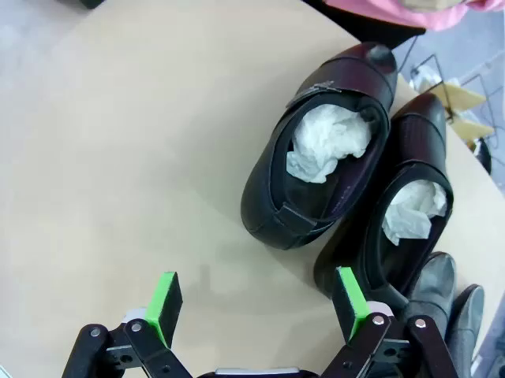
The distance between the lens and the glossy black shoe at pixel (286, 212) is 18 cm.
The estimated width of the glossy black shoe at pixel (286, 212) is 8 cm.
